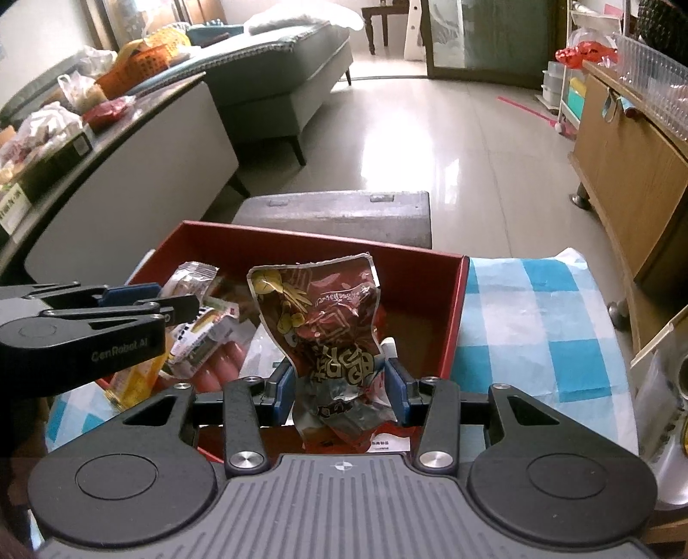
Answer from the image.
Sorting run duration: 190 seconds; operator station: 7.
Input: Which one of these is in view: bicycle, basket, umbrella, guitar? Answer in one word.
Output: Basket
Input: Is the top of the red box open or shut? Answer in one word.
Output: Open
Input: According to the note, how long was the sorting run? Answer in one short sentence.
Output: The sorting run lasted 190 seconds.
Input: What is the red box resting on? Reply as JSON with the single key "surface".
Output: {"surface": "blue and white checked cloth"}
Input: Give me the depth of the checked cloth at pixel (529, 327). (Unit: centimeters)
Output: About 24.4 cm from the camera.
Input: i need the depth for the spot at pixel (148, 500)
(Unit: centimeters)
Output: Roughly 3.9 cm from the viewpoint.
